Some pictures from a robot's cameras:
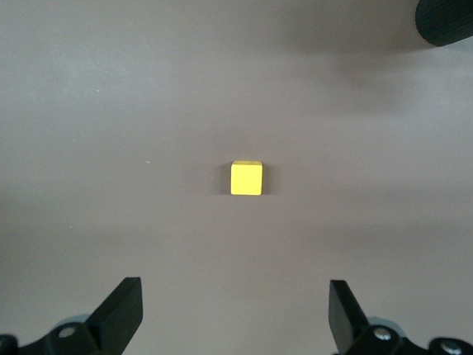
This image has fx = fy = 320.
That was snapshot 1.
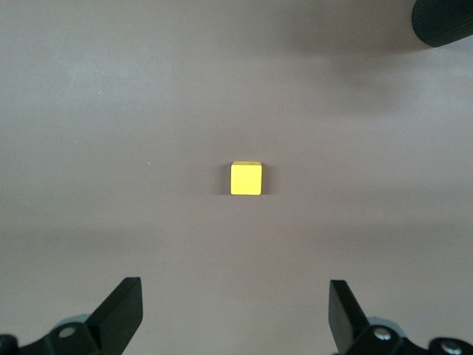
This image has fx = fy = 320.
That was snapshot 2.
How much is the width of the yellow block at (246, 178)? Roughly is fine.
I'd put it at 0.05m.

